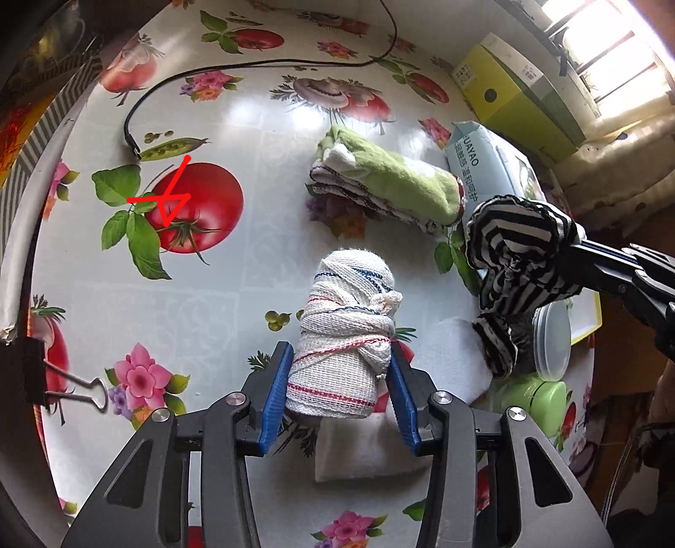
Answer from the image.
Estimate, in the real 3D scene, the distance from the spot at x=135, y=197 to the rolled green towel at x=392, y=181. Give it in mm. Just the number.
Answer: 175
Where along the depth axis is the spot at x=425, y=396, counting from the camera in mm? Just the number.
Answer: 80
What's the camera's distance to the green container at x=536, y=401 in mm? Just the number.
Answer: 149
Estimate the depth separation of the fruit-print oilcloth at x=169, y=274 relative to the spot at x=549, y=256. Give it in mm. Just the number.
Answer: 42
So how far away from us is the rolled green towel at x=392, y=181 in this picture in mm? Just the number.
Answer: 153
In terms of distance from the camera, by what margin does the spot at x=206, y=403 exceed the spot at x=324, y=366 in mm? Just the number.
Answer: 26
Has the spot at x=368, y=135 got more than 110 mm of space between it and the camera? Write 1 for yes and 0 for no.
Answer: 1
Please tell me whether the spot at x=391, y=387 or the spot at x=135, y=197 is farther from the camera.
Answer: spot at x=135, y=197
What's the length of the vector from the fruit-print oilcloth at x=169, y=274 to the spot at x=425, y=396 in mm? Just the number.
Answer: 147
